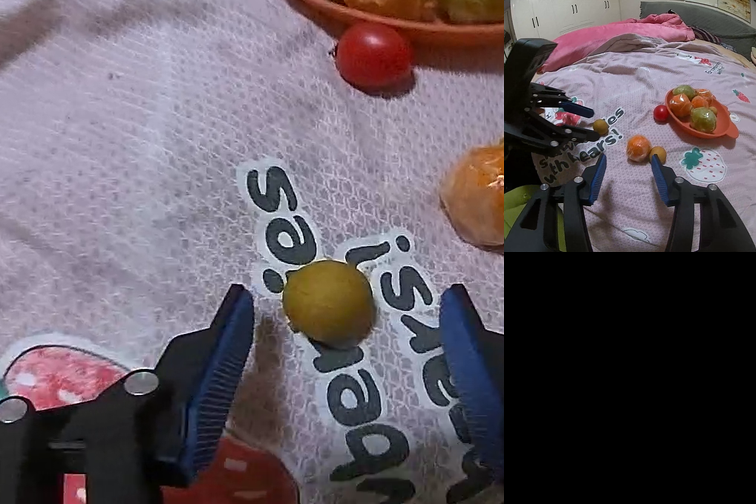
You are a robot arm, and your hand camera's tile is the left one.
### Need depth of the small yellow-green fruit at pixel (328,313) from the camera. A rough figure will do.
About 13 cm

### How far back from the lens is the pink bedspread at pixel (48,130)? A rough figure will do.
About 17 cm

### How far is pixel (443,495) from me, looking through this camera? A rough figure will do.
About 11 cm

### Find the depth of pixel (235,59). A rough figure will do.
About 18 cm

